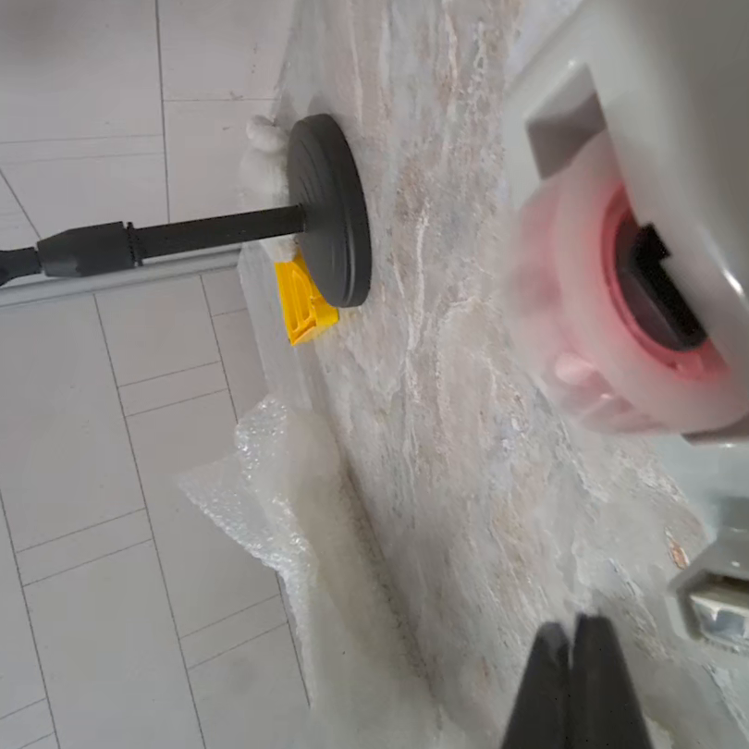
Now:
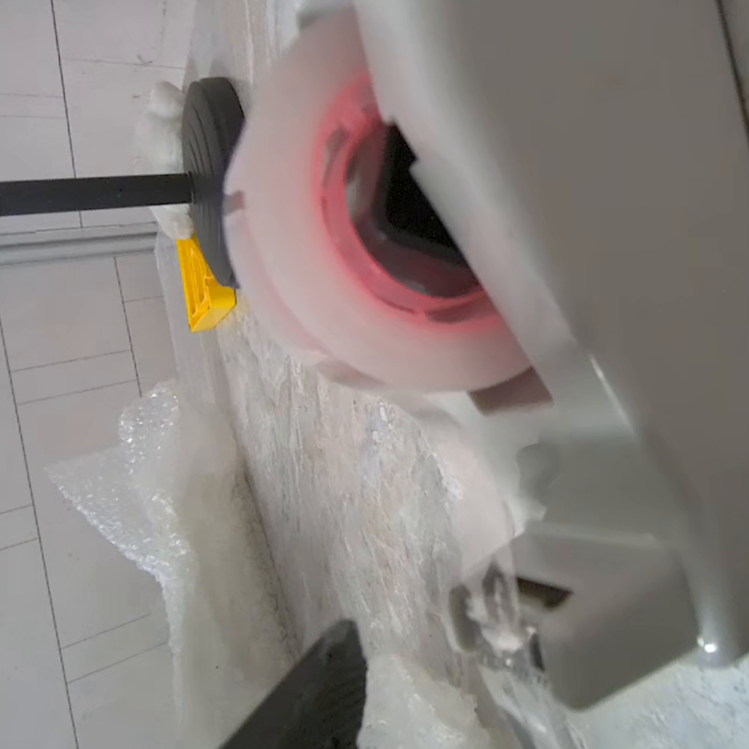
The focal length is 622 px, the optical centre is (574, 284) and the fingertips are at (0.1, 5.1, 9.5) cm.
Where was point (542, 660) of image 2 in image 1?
out of view
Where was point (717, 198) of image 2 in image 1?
out of view
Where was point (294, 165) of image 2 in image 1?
[582, 261]
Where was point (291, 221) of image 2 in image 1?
[586, 304]
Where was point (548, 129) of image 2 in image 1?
out of view
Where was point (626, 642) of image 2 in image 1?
out of view
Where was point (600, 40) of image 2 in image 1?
out of view
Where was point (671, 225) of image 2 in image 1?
out of view
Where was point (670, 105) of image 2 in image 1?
out of view
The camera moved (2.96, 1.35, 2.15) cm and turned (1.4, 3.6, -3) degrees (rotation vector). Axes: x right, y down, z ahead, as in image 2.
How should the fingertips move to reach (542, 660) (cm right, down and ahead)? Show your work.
In image 1: out of view, so can't triangulate
Depth by eye ~ 7.9 cm
Right of the camera ~ -0.4 cm
Down from the camera ~ 4.5 cm
From the fingertips = (right, down, depth) - fingertips = (-0.4, 4.5, 7.9) - (0.1, 5.1, 9.5) = (-0.5, -0.6, -1.6) cm
Between the fingers? maybe
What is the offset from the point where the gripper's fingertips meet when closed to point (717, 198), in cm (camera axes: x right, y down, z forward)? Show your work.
In image 1: out of view, so can't triangulate
Depth by eye ~ 9.0 cm
Right of the camera = (x - centre x) * depth / focal length = (717 - 574) * 9.0 / 622 = 2.1 cm
Down from the camera = (y - centre y) * depth / focal length = (198 - 284) * 9.0 / 622 = -1.2 cm
From the fingertips = (right, down, depth) - fingertips = (2.1, -1.2, 9.0) - (0.1, 5.1, 9.5) = (2.0, -6.3, -0.5) cm
Between the fingers? no
